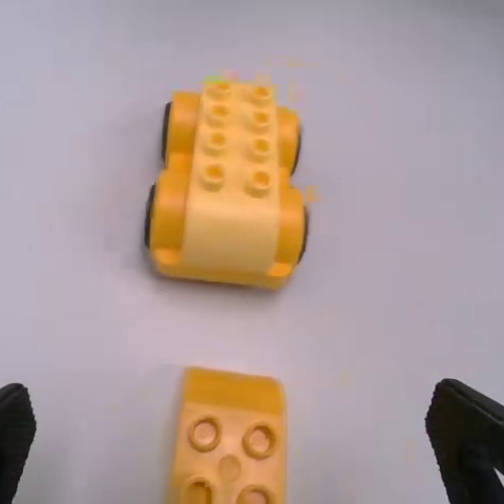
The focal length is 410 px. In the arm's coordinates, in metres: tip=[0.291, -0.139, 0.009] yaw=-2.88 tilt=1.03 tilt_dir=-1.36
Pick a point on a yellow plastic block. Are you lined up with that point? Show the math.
Yellow plastic block: at (232, 429)
Spot straight below the gripper: (224, 426)
Error right in the picture ≈ 0.002 m
Error up in the picture ≈ -0.001 m
Picture right, in the arm's axes = (cos(yaw), sin(yaw)) = (cos(-2.88), sin(-2.88)) = (-0.966, -0.259)
Picture up, in the arm's axes = (-sin(yaw), cos(yaw)) = (0.259, -0.966)
Move = error right * picture right + error up * picture up = 0.002 * (-0.966, -0.259) + (-0.001) * (0.259, -0.966) = (-0.002, 0.000) m
Goal = tip + move = (0.291, -0.139) + (-0.002, 0.000) = (0.289, -0.139) m
Length of the move = sqrt((-0.002)^2 + 0.000^2) = 0.002 m
Lined up (within 0.02 m)? 0.002 < 0.02, so yes
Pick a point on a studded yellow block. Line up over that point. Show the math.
Studded yellow block: at (227, 217)
Spot straight below the gripper: (224, 426)
Error right in the picture ≈ 0.000 m
Error up in the picture ≈ 0.064 m
Picture right, in the arm's axes = (cos(yaw), sin(yaw)) = (cos(-2.88), sin(-2.88)) = (-0.966, -0.259)
Picture up, in the arm's axes = (-sin(yaw), cos(yaw)) = (0.259, -0.966)
Move = error right * picture right + error up * picture up = 0.000 * (-0.966, -0.259) + 0.064 * (0.259, -0.966) = (0.017, -0.062) m
Goal = tip + move = (0.291, -0.139) + (0.017, -0.062) = (0.308, -0.201) m
Length of the move = sqrt(0.017^2 + (-0.062)^2) = 0.064 m
Lined up before the move (within 0.02 m)? 0.064 >= 0.02, so no
